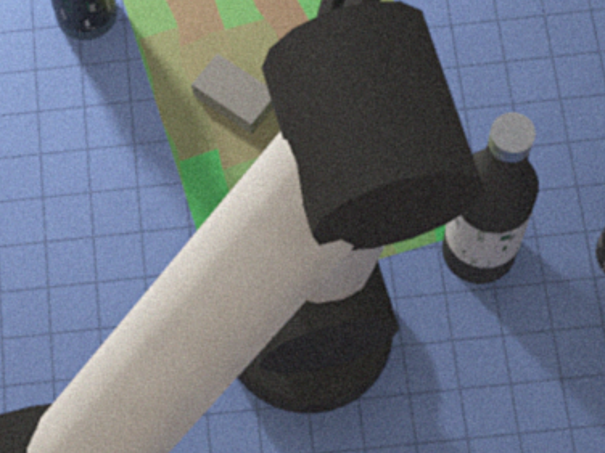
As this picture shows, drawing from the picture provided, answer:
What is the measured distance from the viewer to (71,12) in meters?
1.354

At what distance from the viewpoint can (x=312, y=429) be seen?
1.278 meters

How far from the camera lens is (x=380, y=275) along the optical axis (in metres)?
1.152

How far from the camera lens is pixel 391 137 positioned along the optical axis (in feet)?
2.963

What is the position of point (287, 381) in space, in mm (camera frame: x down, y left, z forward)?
(120, 12, 1256)

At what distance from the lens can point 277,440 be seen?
4.183 ft

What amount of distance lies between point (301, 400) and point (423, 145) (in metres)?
0.397

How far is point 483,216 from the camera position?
3.906ft

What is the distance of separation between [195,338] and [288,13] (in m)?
0.498

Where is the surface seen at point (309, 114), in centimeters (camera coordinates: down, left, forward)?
(-6.4, -0.4, 92.5)

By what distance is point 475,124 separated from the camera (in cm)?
137.2

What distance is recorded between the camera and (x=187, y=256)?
0.991m
